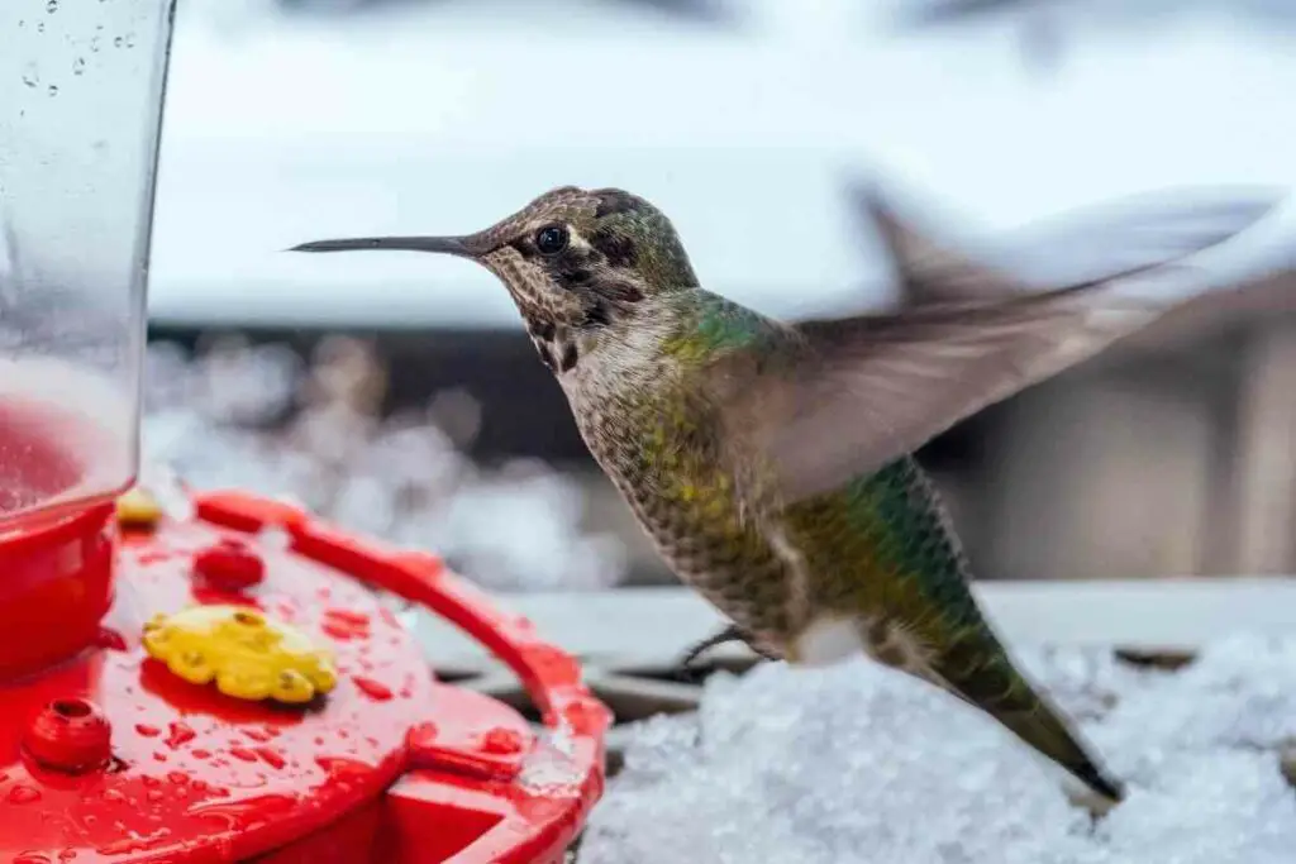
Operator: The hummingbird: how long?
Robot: I'd say 3.7 inches.
